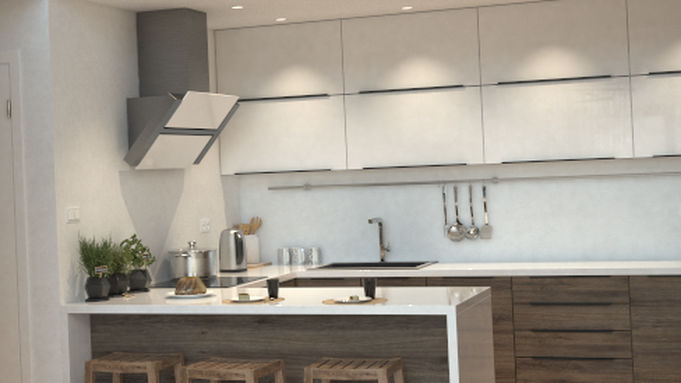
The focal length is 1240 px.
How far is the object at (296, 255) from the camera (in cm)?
812.8
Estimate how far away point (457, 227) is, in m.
7.716
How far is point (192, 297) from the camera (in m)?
6.257
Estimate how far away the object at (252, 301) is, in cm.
595.4
